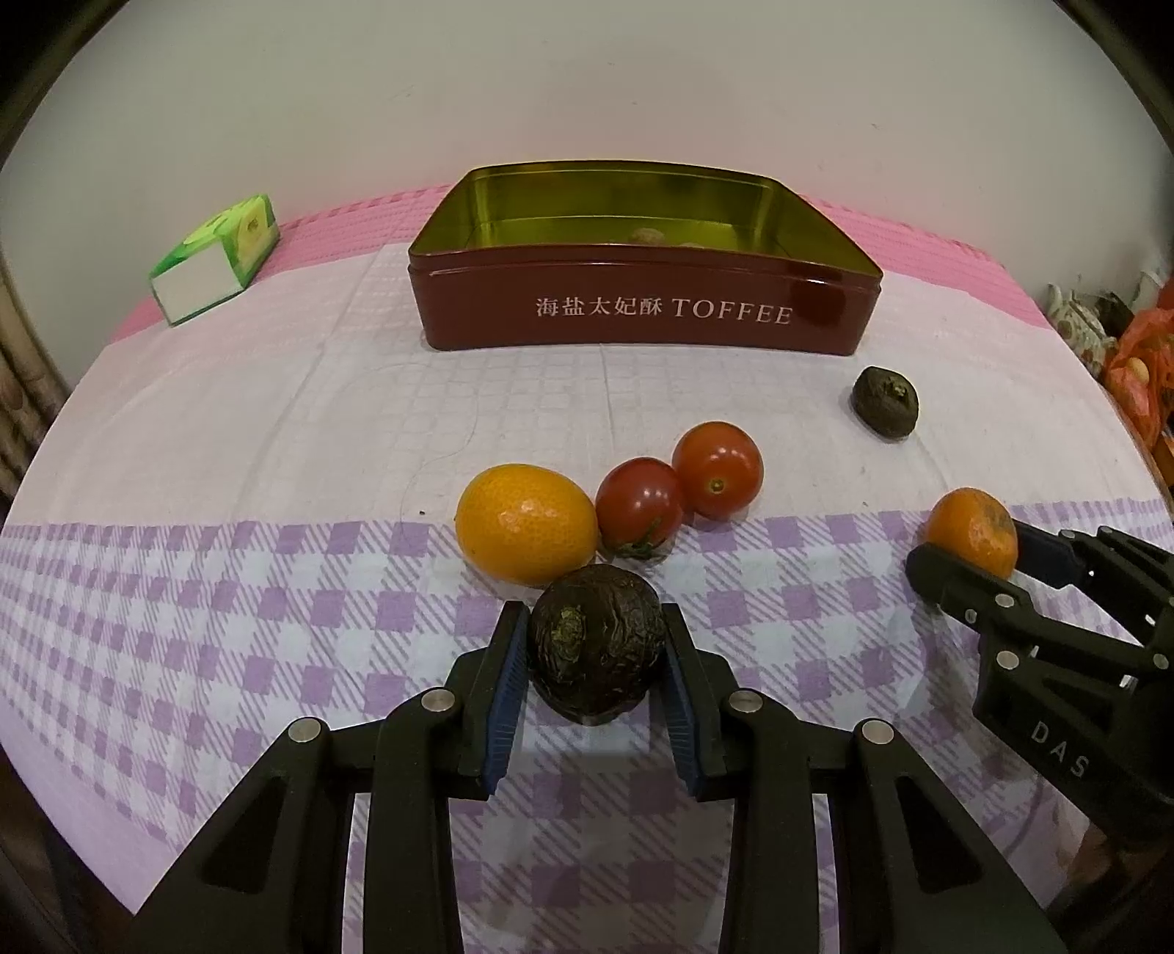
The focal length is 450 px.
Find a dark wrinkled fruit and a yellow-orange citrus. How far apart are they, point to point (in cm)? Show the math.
Dark wrinkled fruit: at (596, 624), depth: about 9.9 cm
Yellow-orange citrus: at (527, 528), depth: about 11.5 cm
Difference across the image: about 2.7 cm
Depth difference = 11.5 - 9.9 = 1.6 cm
Total distance = sqrt(difference across the image^2 + depth difference^2) = sqrt(2.7^2 + 1.6^2) = 3.1 cm
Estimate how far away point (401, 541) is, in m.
0.140
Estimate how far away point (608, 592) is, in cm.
10.2
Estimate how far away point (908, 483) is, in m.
0.158
